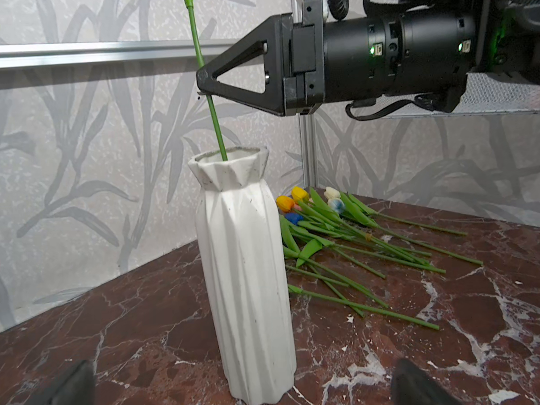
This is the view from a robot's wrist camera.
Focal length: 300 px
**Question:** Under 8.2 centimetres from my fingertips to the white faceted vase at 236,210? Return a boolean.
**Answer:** false

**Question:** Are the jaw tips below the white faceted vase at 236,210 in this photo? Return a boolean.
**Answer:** true

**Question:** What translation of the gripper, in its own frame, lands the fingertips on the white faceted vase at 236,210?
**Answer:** left 0.2 centimetres; down 2.8 centimetres; forward 16.0 centimetres

